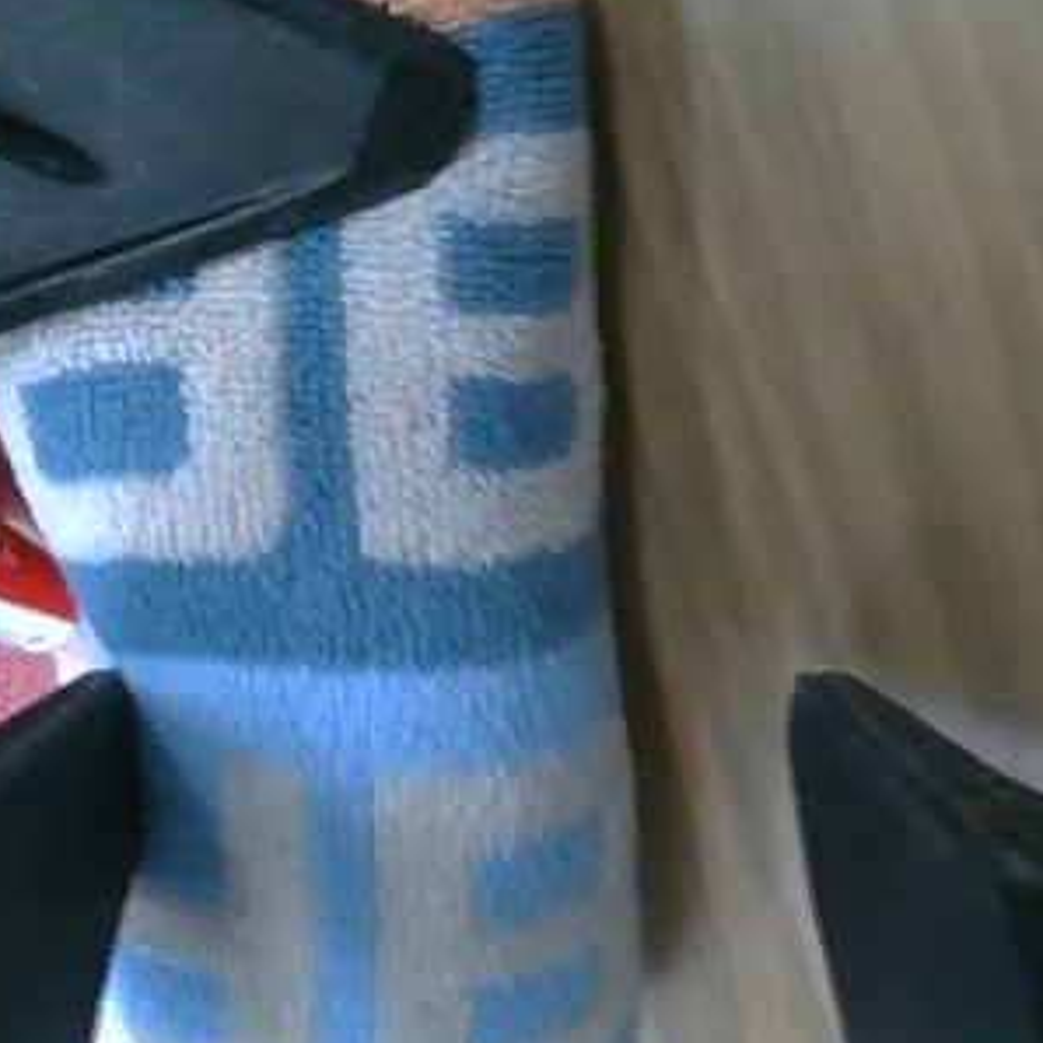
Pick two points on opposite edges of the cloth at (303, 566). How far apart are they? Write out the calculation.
Real size ≈ 5.5 cm
Opposite edges: (72, 582), (603, 547)
Size in pixels = √((603 - 72)² + (582 - 547)²) = 532 px
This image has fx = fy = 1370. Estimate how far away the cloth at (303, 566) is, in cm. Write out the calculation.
Depth = focal length × real size / size in pixels = 1370 × 5.5 / 532 = 14.2 cm
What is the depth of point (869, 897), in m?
0.121
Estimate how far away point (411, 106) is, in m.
0.124
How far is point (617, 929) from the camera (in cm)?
15.6
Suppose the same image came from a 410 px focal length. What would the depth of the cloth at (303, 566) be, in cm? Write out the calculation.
Depth = focal length × real size / size in pixels = 410 × 5.5 / 532 = 4.2 cm
